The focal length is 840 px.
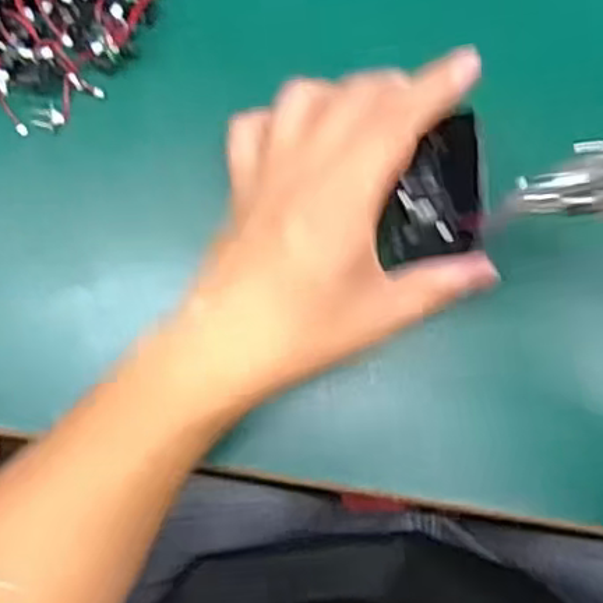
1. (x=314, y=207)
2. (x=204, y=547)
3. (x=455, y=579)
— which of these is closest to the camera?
(x=314, y=207)

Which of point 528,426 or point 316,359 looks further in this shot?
point 528,426

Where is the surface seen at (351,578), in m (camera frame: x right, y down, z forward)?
(0.027, 0.157, 0.492)

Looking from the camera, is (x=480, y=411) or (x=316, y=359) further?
(x=480, y=411)

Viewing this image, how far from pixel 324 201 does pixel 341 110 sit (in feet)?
0.145

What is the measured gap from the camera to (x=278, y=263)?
1.149 feet

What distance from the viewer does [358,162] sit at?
345mm

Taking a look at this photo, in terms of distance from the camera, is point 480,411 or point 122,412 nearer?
point 122,412

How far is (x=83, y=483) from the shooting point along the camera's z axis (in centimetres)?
34.6

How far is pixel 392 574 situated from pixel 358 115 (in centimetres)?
27.3

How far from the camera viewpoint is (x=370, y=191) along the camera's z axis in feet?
1.134

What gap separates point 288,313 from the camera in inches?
13.93

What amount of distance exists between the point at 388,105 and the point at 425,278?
0.079 m

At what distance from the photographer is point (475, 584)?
473 mm

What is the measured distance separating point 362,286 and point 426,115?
7.6 cm

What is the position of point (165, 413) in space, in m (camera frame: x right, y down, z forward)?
(-0.058, 0.047, 0.354)

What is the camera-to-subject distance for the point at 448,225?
0.400 m

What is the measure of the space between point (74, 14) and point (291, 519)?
1.151 ft

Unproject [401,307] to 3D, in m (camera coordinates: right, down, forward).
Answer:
(0.043, 0.002, 0.376)

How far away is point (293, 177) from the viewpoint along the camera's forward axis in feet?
1.163

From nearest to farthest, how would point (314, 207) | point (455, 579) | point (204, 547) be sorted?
point (314, 207)
point (455, 579)
point (204, 547)

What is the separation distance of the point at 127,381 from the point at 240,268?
68mm

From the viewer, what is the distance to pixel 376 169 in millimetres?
343
